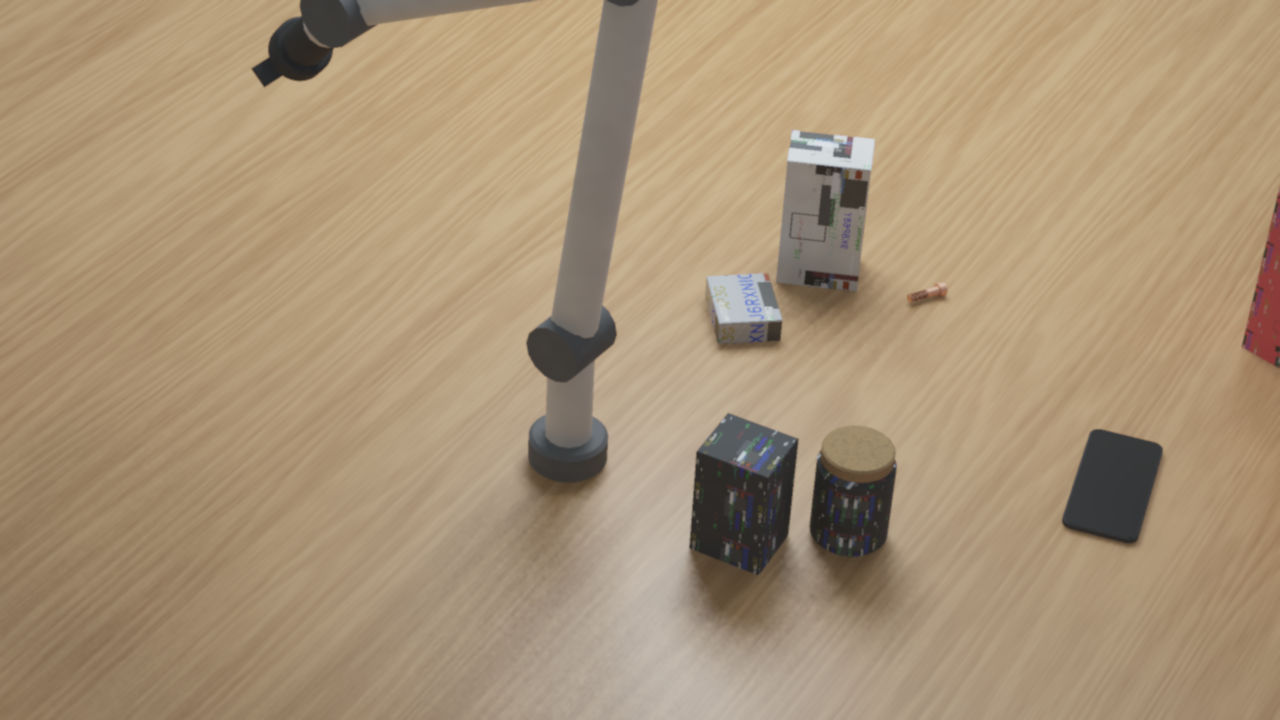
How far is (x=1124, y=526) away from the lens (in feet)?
8.497

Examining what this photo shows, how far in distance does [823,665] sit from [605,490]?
0.313 metres

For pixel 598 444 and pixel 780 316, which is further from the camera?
pixel 780 316

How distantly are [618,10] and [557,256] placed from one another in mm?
685

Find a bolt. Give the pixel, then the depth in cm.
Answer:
(930, 292), 287.5 cm

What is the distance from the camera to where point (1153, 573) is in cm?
255.0

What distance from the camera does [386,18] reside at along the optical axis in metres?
2.360

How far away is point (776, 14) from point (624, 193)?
0.455m

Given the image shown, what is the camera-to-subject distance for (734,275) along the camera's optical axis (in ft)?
9.364

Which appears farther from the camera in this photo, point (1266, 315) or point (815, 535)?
point (1266, 315)

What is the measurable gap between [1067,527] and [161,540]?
890mm

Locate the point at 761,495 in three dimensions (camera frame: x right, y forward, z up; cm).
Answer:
(11.4, 246.1, -12.8)

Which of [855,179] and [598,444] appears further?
[855,179]

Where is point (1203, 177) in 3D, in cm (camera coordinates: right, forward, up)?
(66.8, 309.6, 21.6)

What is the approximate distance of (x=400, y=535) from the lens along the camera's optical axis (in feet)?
8.353

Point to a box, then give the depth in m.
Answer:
(824, 210), 2.827 m

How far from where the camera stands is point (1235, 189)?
3.079 meters

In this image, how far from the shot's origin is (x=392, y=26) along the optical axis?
3283mm

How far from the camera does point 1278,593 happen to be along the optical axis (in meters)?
2.536
